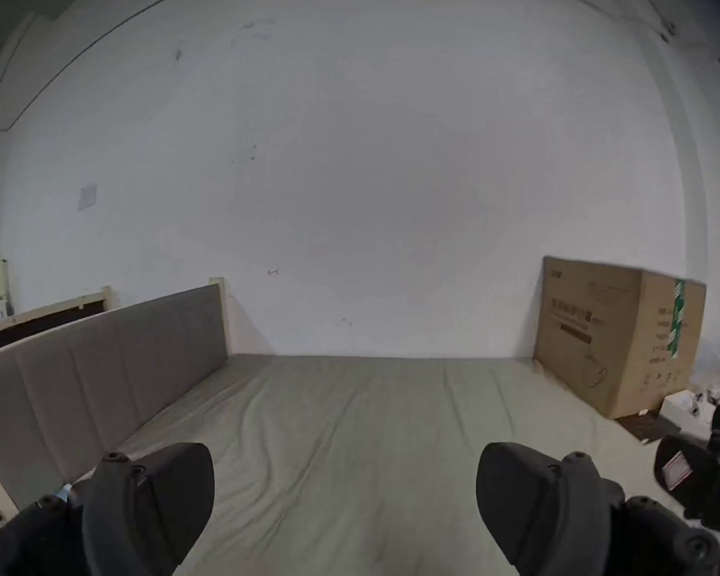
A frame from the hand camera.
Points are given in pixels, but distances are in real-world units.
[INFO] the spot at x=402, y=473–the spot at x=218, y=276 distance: 1.15 m.
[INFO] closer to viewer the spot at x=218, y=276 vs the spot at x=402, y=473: The spot at x=402, y=473.
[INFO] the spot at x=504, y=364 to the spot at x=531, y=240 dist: 0.57 m.
